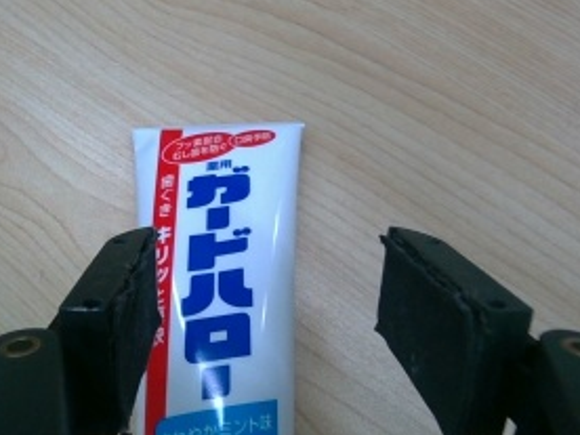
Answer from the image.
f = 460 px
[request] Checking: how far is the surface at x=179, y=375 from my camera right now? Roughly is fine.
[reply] 113mm.
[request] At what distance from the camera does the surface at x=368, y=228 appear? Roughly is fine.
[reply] 166mm.
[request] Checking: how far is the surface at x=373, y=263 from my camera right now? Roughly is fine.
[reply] 162mm.
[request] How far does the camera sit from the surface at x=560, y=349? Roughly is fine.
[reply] 68mm.
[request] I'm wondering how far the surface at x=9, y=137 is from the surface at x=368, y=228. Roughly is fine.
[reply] 138mm.
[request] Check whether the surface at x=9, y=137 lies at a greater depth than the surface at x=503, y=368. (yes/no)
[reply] Yes.
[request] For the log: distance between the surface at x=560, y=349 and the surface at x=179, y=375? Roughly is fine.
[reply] 82mm.
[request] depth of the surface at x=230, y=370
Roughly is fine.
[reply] 114mm.
